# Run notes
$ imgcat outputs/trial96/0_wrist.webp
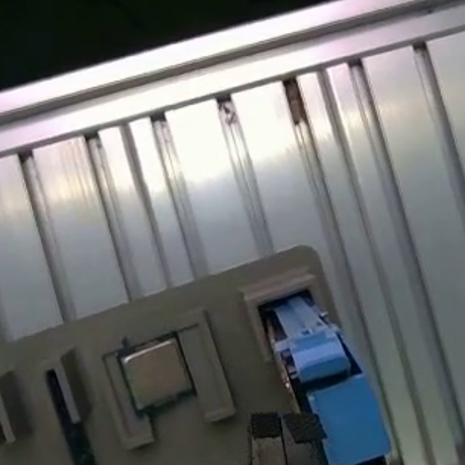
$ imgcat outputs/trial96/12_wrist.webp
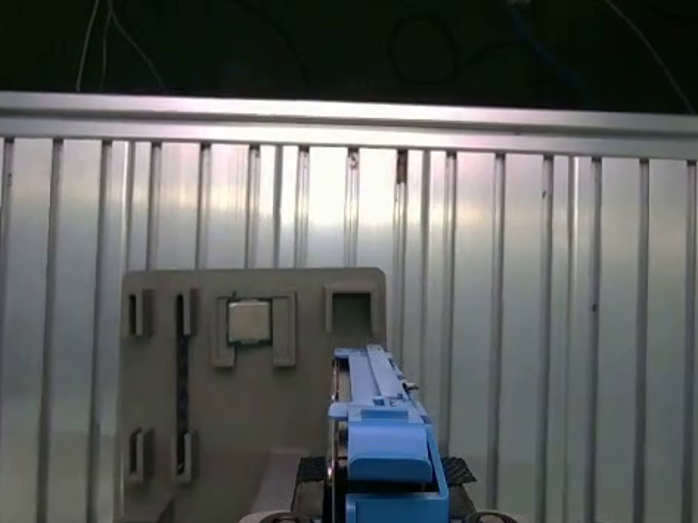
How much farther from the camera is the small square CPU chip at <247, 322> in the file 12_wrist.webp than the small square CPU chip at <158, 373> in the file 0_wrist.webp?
122 millimetres
